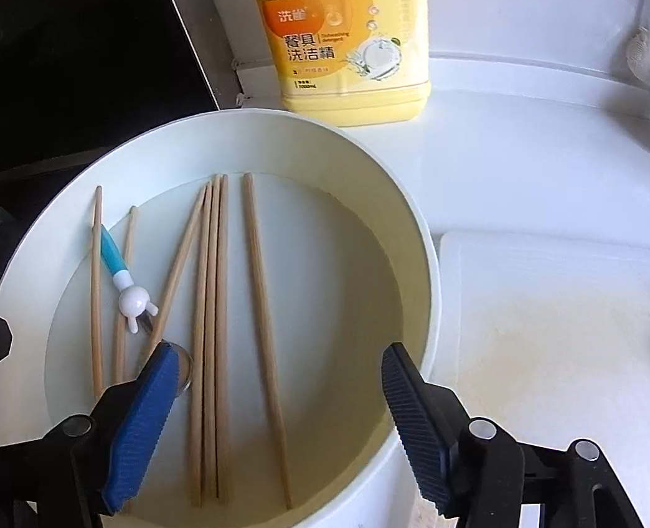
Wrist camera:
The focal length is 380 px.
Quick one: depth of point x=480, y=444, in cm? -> 7.0cm
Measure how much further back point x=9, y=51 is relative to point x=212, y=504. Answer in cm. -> 8.7cm
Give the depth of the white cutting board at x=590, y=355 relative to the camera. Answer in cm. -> 19.6cm
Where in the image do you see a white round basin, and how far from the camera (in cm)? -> x=409, y=237, 19.6cm
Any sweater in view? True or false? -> False
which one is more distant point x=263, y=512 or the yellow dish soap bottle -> The yellow dish soap bottle
